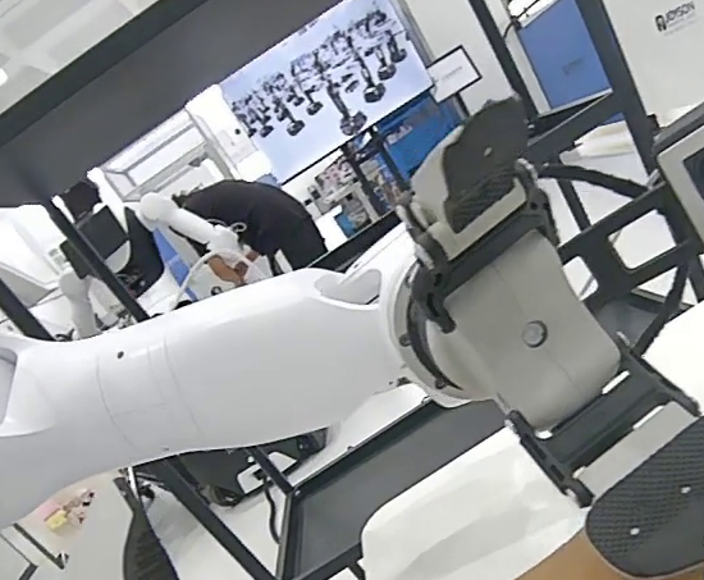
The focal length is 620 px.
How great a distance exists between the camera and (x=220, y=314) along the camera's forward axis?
353 millimetres

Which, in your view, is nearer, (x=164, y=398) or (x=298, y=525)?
(x=164, y=398)

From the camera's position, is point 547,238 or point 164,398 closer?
point 547,238

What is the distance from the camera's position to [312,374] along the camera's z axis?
13.24 inches

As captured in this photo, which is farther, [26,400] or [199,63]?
[199,63]

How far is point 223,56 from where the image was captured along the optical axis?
914mm

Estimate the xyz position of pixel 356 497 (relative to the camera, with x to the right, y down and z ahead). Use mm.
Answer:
(-1, 309, 885)

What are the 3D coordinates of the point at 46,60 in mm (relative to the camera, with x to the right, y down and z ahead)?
(-2237, -1643, 5302)

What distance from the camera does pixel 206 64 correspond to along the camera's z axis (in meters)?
0.91

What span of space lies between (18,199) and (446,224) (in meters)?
0.86

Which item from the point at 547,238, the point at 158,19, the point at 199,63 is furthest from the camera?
the point at 199,63

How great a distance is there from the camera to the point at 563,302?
0.656 ft

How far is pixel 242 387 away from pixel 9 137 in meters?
0.52

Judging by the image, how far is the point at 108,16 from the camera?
207.61 inches

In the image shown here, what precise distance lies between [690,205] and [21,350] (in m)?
0.37

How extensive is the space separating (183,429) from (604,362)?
25.4cm

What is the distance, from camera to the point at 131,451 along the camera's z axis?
378mm

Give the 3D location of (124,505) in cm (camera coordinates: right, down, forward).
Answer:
(-4.0, 3.8, 11.1)

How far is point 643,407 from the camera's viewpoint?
0.619 feet

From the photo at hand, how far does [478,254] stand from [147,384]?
23.0cm

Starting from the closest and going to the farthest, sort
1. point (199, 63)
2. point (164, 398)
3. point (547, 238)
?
1. point (547, 238)
2. point (164, 398)
3. point (199, 63)

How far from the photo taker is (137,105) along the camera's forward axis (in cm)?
88.6

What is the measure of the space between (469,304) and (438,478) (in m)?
0.29
